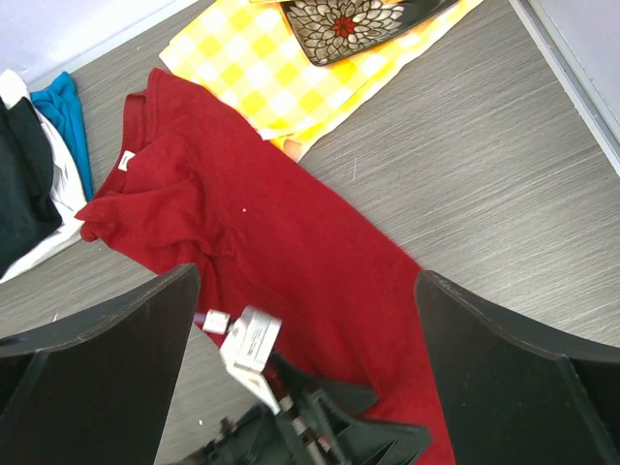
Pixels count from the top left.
Range to pixel (269, 165)? Answer in m. Reply in plain English. -> Roughly 0.44 metres.
Range to pixel (328, 253)? Answer in m. Reply in plain English. -> Roughly 0.42 metres.
Range to pixel (540, 402)? Answer in m. Reply in plain English. -> Roughly 0.07 metres.
